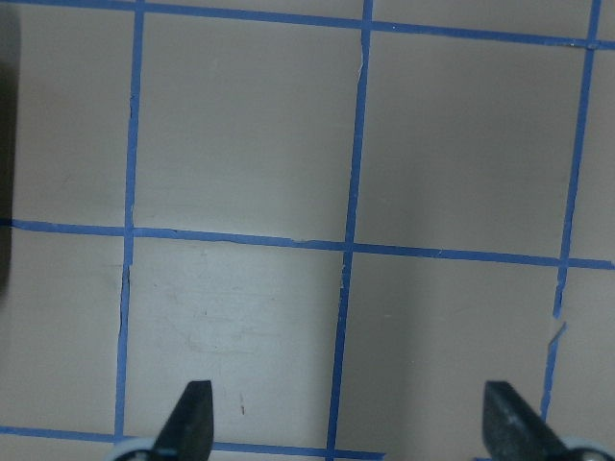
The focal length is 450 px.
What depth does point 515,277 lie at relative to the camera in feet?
1.630

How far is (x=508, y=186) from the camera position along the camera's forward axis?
489mm

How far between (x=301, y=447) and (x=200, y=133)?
0.370m

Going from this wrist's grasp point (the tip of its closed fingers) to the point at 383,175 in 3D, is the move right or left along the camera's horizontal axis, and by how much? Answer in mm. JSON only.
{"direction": "right", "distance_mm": 68}

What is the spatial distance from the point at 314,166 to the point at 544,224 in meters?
0.262

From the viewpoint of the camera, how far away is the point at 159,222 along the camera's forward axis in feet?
1.595

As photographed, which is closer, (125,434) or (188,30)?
(188,30)

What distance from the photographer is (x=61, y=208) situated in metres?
0.483

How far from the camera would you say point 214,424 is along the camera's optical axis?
19.88 inches

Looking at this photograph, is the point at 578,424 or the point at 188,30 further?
the point at 578,424

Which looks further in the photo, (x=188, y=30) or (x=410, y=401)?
(x=410, y=401)

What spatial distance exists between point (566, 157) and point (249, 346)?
16.01 inches

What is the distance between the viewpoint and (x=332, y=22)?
1.548 feet

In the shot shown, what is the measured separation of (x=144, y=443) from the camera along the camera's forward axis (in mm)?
505

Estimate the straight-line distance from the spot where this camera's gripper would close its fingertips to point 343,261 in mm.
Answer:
334

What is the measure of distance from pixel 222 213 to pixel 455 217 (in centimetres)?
25.6

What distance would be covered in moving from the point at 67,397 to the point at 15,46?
38.6 centimetres

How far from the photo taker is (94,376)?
1.636ft

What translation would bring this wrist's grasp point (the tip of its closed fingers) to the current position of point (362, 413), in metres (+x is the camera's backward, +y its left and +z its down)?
(-0.346, -0.047, 0.149)

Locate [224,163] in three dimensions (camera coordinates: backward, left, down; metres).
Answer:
(-0.482, 0.093, -0.074)

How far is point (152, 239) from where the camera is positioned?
0.487 meters

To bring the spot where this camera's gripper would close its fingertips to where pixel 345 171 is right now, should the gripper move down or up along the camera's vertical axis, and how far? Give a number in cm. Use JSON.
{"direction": "up", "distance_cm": 12.4}

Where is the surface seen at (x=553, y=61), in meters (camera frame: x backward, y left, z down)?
(-0.478, -0.263, -0.184)

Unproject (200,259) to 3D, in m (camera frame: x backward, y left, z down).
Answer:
(-0.490, 0.121, 0.030)

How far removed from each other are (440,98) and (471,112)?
0.037 m
